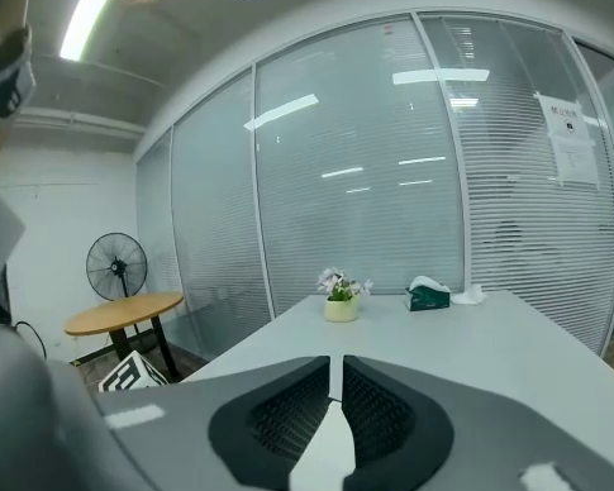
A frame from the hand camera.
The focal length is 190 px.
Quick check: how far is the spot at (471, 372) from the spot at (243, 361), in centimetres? About 55.7 centimetres.
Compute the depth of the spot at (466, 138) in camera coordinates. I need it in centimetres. Roughly 61.6 centimetres.
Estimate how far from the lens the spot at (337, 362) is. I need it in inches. Somewhere near 16.1 inches.
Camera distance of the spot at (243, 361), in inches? I'd estimate 18.5 inches.
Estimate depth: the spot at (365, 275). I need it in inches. Its depth is about 34.8 inches.
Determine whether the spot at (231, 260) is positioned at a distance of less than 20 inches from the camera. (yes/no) no
